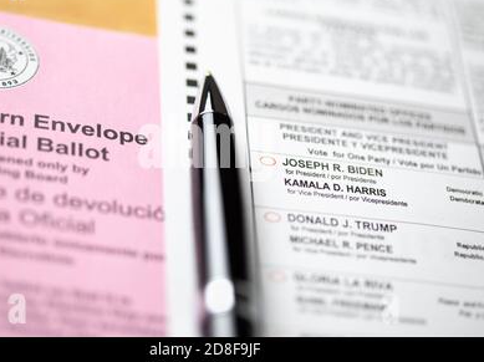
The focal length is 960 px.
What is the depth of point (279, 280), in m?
0.214
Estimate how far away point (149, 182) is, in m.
0.224
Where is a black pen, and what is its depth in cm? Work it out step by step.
Position in the image: (219, 219)
Edges: (209, 75), (227, 334)
Size in the image = sqrt((227 - 209)^2 + (334 - 75)^2) = 260 px
Real size ≈ 5.8 cm
Depth = focal length * real size / size in the image = 960 * 5.8 / 260 = 21.4 cm
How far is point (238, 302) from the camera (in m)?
0.204
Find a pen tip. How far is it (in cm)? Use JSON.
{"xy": [212, 97], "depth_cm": 23.2}
